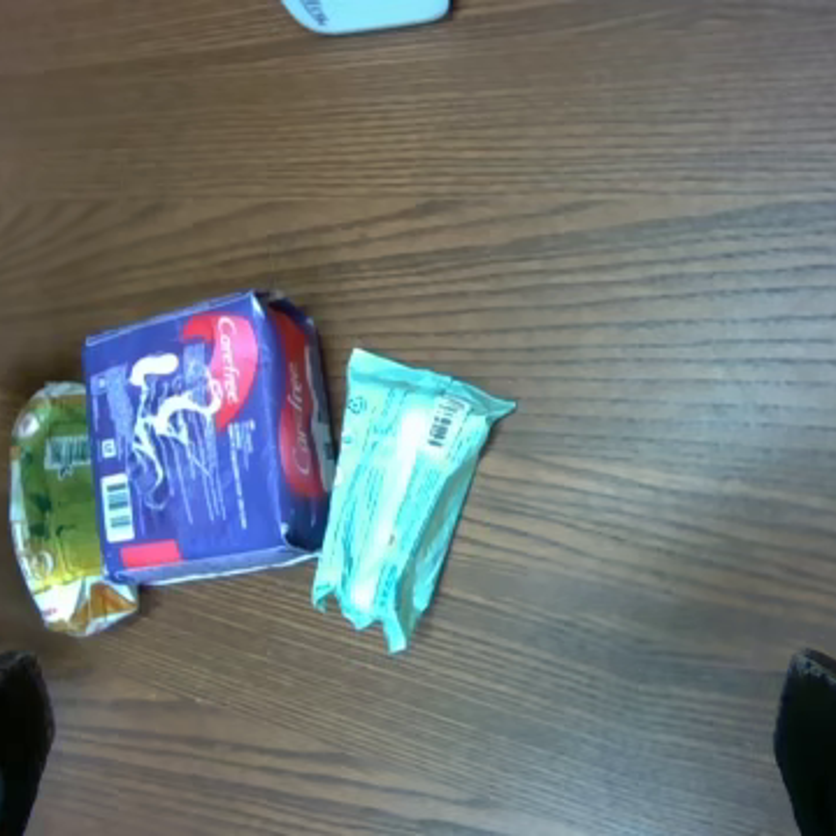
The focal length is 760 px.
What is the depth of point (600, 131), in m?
0.348
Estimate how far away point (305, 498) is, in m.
0.353
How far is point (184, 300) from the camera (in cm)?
44.1
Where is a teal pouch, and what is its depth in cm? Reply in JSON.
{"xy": [419, 416], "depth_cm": 35.2}
